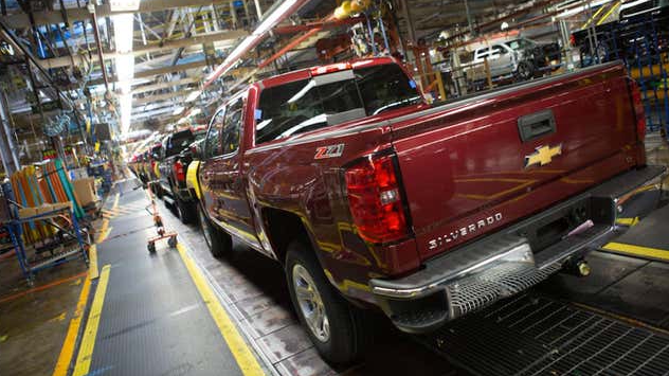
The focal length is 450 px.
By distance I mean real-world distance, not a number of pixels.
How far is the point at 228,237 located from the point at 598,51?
867cm

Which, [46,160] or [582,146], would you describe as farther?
[46,160]

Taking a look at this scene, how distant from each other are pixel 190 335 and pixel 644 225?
4462 millimetres

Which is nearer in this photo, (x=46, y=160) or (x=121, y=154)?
(x=46, y=160)

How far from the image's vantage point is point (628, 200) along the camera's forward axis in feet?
8.57

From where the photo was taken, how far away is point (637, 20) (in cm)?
842

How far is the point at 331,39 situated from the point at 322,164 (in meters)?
13.2

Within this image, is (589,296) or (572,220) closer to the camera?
(572,220)

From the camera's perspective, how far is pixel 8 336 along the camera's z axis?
5.37m

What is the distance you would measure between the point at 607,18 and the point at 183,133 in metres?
13.7

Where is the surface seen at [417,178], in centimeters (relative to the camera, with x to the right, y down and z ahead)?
(40, -5, 217)

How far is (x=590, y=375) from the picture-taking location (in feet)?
8.07

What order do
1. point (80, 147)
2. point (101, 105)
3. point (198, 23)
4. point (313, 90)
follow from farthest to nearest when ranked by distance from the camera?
point (80, 147), point (101, 105), point (198, 23), point (313, 90)

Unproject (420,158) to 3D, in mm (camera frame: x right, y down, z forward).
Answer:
(417, -143, 2180)

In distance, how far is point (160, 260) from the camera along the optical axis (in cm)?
754

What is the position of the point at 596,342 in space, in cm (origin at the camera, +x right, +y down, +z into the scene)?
(159, 94, 274)

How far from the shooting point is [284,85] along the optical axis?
403 centimetres

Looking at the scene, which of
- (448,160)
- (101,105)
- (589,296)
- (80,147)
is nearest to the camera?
(448,160)

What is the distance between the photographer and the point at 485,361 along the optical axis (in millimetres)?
2793

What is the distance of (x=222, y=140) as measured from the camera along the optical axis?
4710mm

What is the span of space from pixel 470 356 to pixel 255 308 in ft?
7.69

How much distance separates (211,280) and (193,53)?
1321cm

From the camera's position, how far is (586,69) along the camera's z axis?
286 cm
